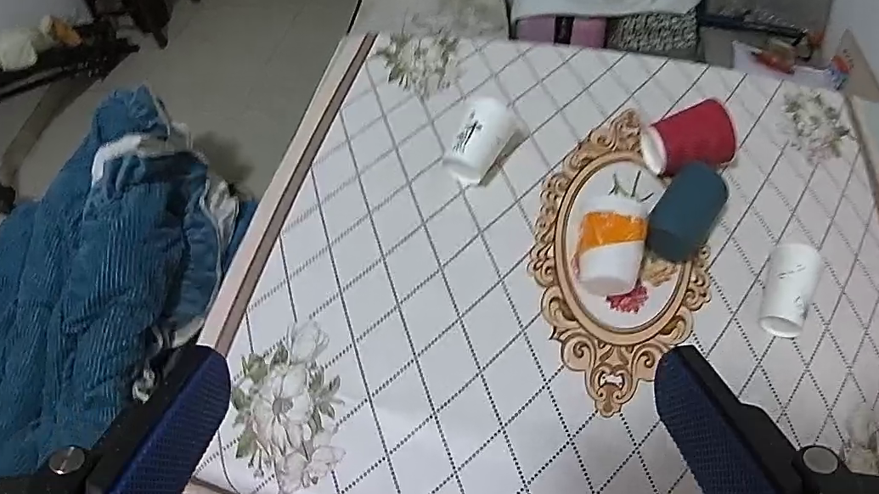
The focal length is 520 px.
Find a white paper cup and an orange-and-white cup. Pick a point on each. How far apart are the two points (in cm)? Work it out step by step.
White paper cup: pixel (797, 265), depth ≈ 45.6 cm
Orange-and-white cup: pixel (612, 234), depth ≈ 49.3 cm
Gap across the image ≈ 21.2 cm
Depth gap = 49.3 − 45.6 = 3.7 cm
Straight-line distance = √(gap across the image² + depth gap²) = √(21.2² + 3.7²) = 21.5 cm
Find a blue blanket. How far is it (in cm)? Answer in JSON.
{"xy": [103, 272], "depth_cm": 83.7}
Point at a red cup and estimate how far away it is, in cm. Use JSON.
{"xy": [701, 135], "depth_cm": 55.8}
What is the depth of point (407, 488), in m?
0.428
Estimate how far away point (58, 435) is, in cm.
79.1
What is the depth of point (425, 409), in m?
0.474
